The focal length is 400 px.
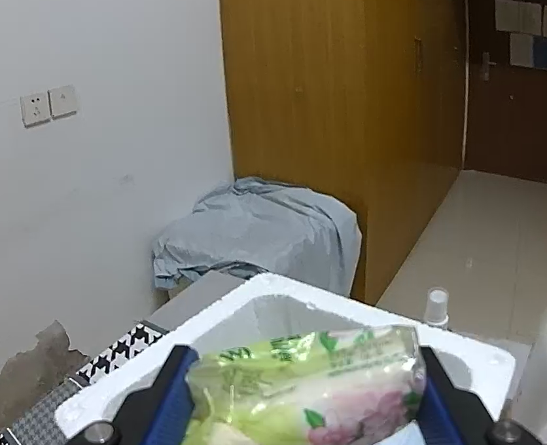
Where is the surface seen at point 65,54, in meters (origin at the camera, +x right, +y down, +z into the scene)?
(-0.591, -0.480, 0.956)

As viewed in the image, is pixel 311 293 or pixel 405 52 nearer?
pixel 311 293

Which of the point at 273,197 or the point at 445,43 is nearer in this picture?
the point at 273,197

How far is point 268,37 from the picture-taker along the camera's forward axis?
1359 millimetres

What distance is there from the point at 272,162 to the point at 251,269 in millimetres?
564

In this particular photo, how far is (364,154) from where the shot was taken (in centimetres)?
133.5

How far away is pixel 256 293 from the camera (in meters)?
0.261

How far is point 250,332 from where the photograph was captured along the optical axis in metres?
0.255

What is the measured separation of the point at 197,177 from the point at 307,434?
1.463 m

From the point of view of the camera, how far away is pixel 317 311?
24.3 centimetres

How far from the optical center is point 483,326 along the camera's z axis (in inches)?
58.95

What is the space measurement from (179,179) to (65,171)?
18.45 inches

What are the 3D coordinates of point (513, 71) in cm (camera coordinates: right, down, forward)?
(206.7, -136.6, 289.1)

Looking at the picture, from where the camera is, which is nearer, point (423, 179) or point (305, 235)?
point (305, 235)

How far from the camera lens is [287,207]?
1.424m

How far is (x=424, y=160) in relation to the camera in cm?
209.3

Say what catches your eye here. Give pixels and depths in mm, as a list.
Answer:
- open foam box [470,365]: 177 mm
- tissue pack [301,407]: 97 mm

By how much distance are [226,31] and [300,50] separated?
345 mm
